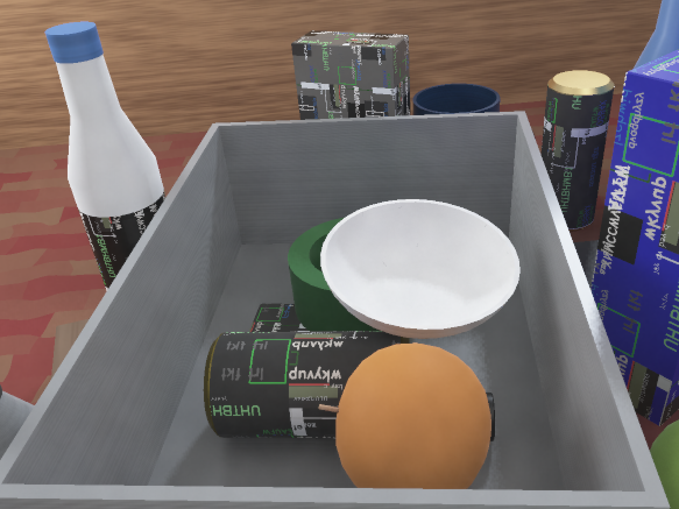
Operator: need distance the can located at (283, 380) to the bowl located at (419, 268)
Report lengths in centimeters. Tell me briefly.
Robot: Around 12.7cm.
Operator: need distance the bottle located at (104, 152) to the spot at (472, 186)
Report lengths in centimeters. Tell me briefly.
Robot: Around 30.1cm.
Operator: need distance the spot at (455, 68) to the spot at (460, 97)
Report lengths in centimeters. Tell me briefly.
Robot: Around 22.5cm.
